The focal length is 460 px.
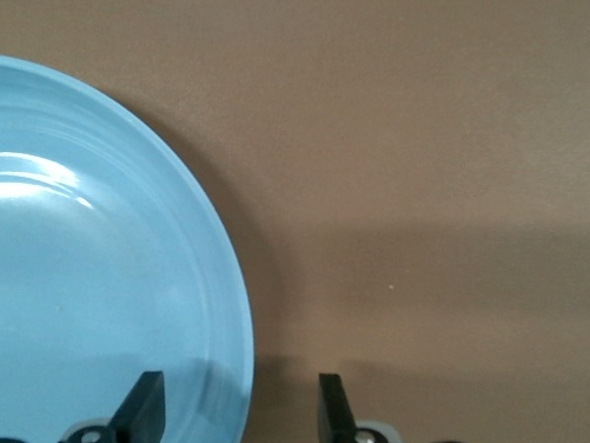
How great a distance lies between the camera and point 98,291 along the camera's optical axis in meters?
0.17

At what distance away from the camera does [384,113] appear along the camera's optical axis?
0.17 m

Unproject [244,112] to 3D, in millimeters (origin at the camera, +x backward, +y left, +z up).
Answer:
(-169, 19, 40)

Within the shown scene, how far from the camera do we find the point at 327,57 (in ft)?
0.55

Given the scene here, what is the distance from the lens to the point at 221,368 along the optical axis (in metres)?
0.16

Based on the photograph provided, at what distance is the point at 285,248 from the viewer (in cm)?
17.1

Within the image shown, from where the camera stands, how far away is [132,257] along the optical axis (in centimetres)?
16.6

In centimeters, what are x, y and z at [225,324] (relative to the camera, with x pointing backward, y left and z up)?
(-16.0, 2.5, -3.7)

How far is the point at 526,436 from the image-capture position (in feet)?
0.57

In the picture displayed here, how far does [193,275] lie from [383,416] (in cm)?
9.0

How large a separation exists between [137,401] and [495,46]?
0.554 feet

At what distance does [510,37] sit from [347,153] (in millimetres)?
70

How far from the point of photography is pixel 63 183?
0.17 meters

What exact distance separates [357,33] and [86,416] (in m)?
0.18

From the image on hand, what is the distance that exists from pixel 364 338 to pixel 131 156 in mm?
108

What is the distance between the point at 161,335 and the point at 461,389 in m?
0.11

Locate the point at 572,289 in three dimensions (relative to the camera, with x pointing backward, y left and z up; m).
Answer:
(-0.169, -0.101, -0.025)

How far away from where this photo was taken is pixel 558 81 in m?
0.17
